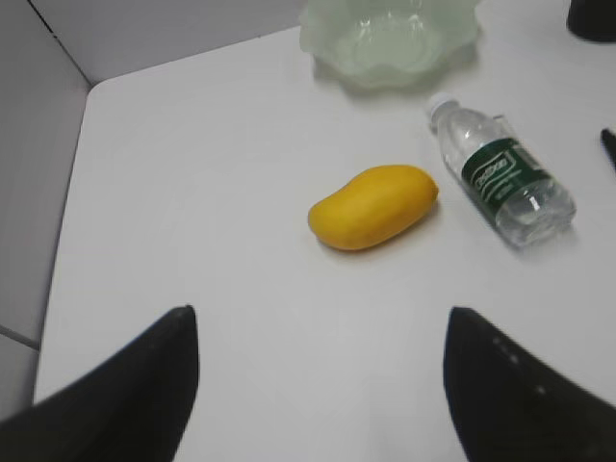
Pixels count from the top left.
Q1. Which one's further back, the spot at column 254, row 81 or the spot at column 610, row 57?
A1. spot at column 254, row 81

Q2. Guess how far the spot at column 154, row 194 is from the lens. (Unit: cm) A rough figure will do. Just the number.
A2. 54

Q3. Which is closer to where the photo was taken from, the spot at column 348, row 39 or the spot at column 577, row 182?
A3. spot at column 577, row 182

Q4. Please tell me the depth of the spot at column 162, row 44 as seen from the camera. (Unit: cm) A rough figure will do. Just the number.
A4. 66

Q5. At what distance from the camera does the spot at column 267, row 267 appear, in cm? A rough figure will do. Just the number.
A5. 45

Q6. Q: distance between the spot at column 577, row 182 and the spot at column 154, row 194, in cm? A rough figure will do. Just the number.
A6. 43

